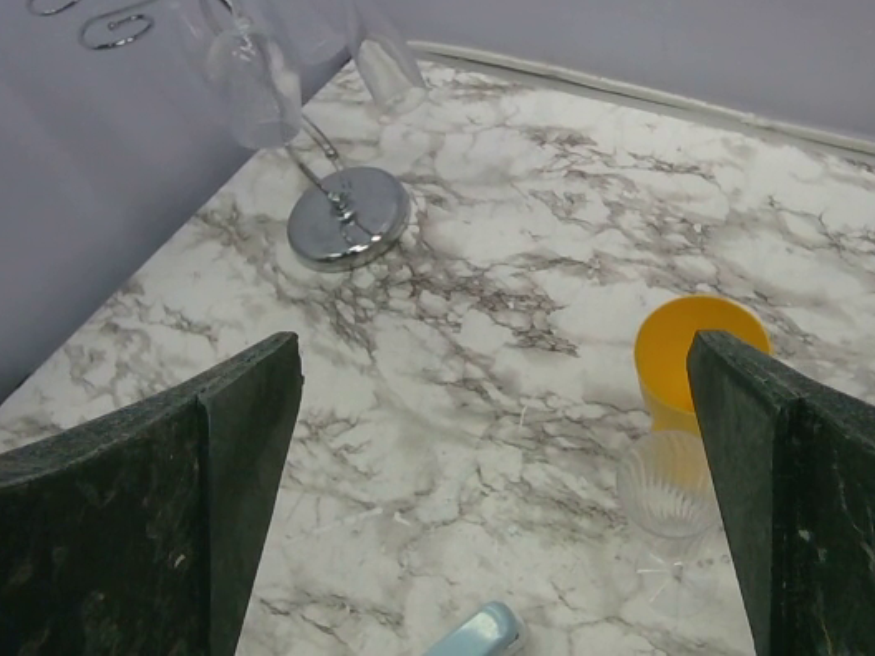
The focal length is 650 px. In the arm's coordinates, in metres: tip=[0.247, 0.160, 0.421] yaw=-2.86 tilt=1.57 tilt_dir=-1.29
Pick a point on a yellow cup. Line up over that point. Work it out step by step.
Yellow cup: at (667, 332)
Going straight down, the gripper lands at: (623, 642)
Gap right in the picture ≈ 0.057 m
Gap up in the picture ≈ 0.149 m
Picture right, in the arm's axes = (cos(yaw), sin(yaw)) = (cos(-2.86), sin(-2.86)) = (-0.961, -0.278)
Picture up, in the arm's axes = (-sin(yaw), cos(yaw)) = (0.278, -0.961)
Move = gap right × picture right + gap up × picture up = 0.057 × (-0.961, -0.278) + 0.149 × (0.278, -0.961) = (-0.013, -0.159) m
Target = tip + move = (0.247, 0.160) + (-0.013, -0.159) = (0.234, 0.001) m
Length of the move = √((-0.013)² + (-0.159)²) = 0.160 m
Lined up to begin with (within 0.02 m)? 0.160 ≥ 0.02, so no
